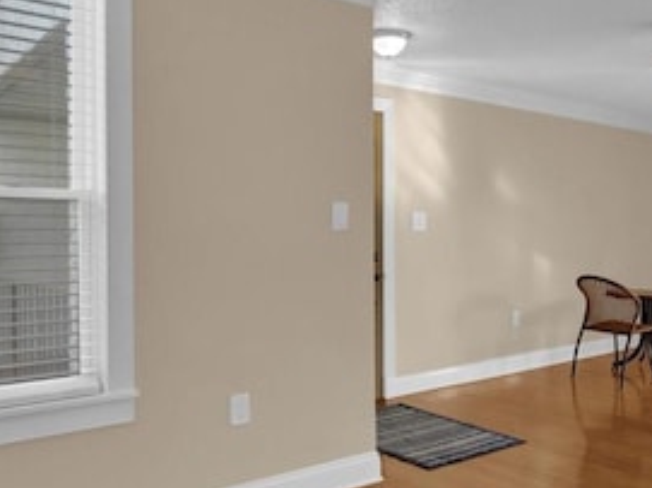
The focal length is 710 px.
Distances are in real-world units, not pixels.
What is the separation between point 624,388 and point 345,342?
2.92 m

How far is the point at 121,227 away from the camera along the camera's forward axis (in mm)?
2768

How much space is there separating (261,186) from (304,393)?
948 mm

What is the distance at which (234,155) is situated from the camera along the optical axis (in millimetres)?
3040

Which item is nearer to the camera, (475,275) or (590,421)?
(590,421)

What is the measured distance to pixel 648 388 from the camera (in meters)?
5.15

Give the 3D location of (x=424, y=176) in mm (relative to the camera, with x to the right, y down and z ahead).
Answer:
(766, -510, 5263)

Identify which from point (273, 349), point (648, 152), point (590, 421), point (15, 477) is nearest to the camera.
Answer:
point (15, 477)

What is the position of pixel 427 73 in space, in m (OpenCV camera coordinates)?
(0.77, -1.28, 5.19)

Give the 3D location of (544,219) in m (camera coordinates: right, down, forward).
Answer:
(1.98, -0.22, 6.10)

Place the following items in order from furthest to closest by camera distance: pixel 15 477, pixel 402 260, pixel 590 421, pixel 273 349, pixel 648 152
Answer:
pixel 648 152
pixel 402 260
pixel 590 421
pixel 273 349
pixel 15 477

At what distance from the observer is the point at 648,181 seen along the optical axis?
23.4 ft

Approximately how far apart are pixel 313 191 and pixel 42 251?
3.73 ft

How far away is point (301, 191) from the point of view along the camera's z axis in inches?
127

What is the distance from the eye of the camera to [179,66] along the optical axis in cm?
290

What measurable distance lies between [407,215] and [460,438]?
176 cm

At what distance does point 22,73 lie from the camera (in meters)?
2.68

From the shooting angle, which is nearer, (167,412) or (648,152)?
(167,412)

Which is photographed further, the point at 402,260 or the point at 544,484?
the point at 402,260

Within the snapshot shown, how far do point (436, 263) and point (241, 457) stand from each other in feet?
8.79

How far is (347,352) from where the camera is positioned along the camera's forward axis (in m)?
3.37

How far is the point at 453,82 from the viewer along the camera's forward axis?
538 cm

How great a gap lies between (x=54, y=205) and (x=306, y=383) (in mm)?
1289
